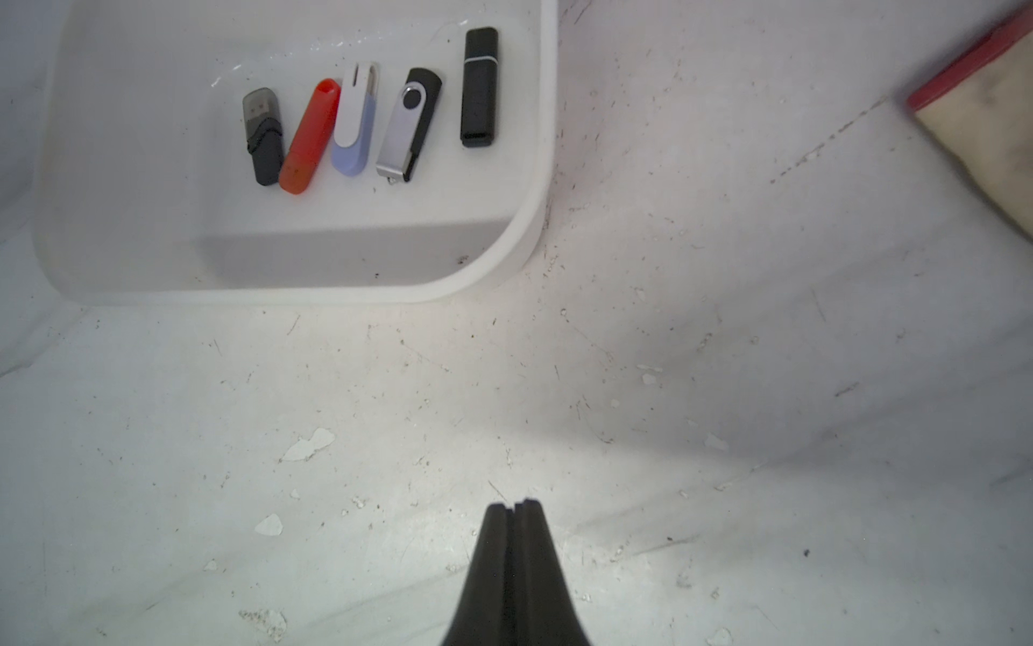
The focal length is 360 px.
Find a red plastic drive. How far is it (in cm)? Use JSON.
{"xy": [313, 133], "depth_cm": 20.8}
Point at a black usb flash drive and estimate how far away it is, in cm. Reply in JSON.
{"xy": [482, 39], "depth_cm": 18.6}
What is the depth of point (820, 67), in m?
0.161
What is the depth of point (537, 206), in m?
0.116
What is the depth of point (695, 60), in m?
0.173
